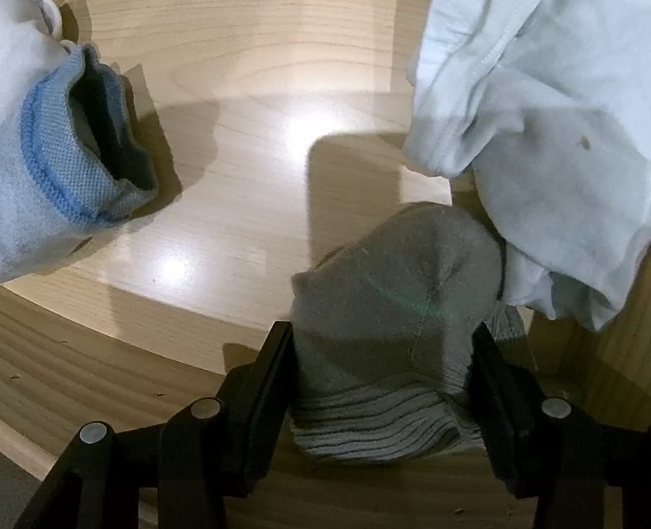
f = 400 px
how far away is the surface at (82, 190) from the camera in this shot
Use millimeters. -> Somewhere near 93 mm.
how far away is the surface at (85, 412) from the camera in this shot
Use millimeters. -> Somewhere near 123 mm.
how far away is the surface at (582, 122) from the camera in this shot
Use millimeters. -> Somewhere near 72 mm.
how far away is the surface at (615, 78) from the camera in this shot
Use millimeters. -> Somewhere near 65 mm.
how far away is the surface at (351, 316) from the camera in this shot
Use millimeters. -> Somewhere near 97 mm.
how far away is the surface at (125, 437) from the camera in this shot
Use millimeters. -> Somewhere near 73 mm.
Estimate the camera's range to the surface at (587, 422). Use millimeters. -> About 63 mm from the camera.
